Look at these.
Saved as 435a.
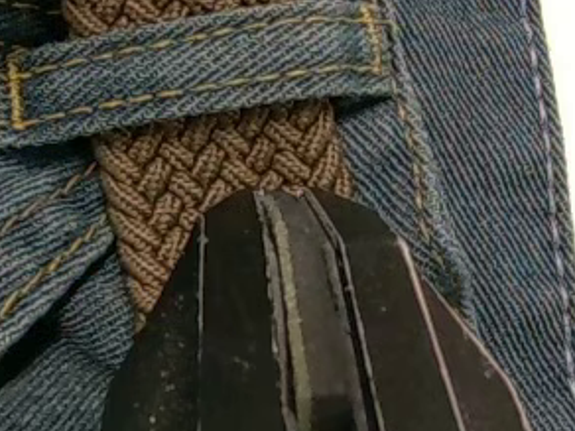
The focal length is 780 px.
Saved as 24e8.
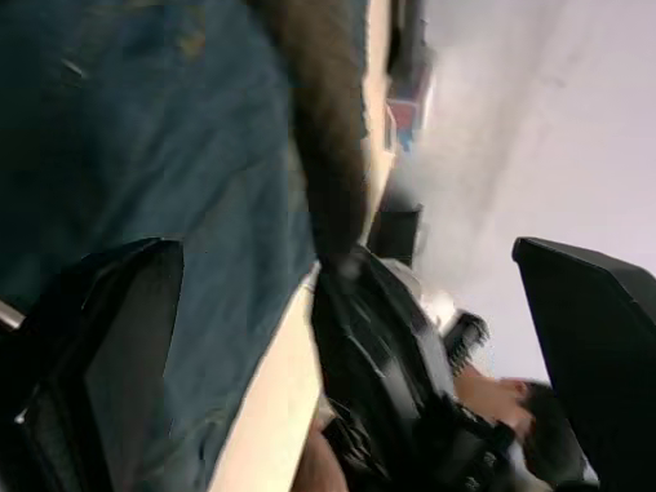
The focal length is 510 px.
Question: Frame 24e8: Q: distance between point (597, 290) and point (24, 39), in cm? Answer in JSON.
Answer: {"estimate_cm": 12.7}

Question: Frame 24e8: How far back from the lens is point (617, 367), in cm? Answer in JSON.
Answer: {"estimate_cm": 7.3}

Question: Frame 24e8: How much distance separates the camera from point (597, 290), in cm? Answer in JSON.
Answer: {"estimate_cm": 7.8}

